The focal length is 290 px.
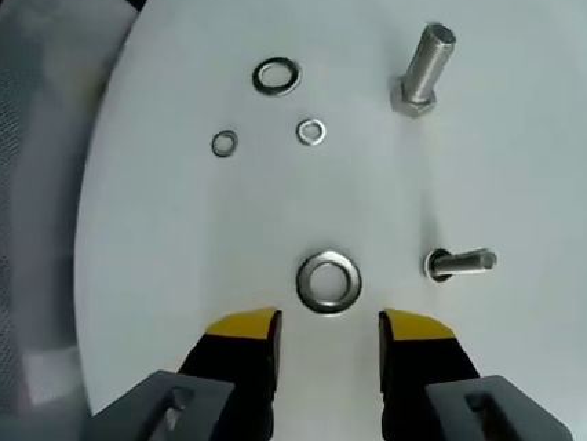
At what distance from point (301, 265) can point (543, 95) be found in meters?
0.254

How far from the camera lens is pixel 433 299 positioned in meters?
0.152

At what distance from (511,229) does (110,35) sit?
1.275 feet

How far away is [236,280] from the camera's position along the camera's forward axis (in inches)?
6.46

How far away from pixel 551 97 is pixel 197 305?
33.1 cm

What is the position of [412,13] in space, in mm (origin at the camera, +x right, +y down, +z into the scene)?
(103, -182, 195)

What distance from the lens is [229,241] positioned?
0.169 metres

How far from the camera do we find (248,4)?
8.21 inches

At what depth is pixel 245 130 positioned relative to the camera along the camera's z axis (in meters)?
0.182

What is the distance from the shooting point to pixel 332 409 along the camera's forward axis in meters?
0.145

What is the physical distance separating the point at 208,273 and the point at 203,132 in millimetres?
92

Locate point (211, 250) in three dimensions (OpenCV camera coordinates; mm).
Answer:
(-49, 18, 169)

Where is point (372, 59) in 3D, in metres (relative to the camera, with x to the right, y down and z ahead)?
(0.057, -0.117, 0.186)

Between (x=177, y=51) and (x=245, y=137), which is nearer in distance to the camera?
(x=245, y=137)

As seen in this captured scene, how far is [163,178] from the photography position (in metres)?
0.180

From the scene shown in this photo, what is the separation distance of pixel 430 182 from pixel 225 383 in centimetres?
15.6

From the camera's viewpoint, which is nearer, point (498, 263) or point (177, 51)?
point (498, 263)

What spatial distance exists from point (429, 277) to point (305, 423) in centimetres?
11.4

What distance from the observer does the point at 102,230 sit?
177mm

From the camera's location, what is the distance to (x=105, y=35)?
20.4cm

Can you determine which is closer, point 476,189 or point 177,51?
point 476,189
